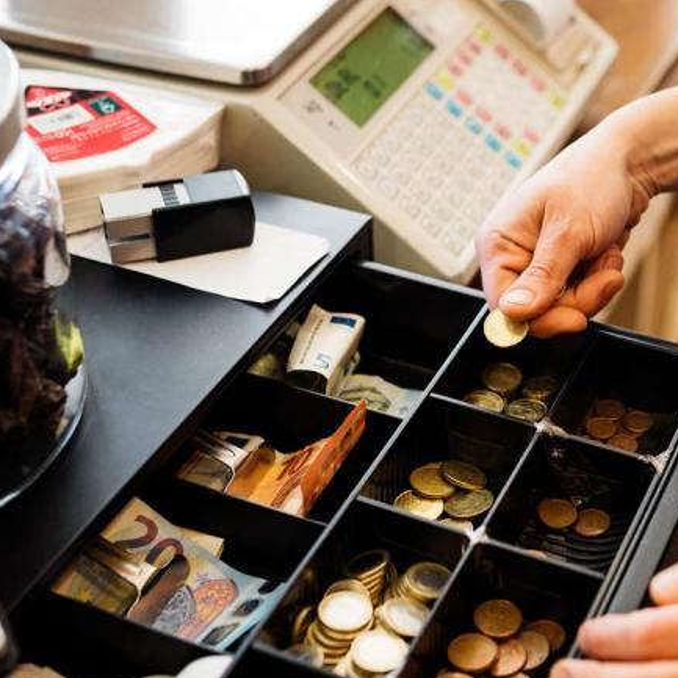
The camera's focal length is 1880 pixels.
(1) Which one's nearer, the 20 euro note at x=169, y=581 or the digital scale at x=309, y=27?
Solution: 20 euro note
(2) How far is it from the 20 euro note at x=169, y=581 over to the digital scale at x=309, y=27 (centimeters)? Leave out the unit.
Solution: 36.9
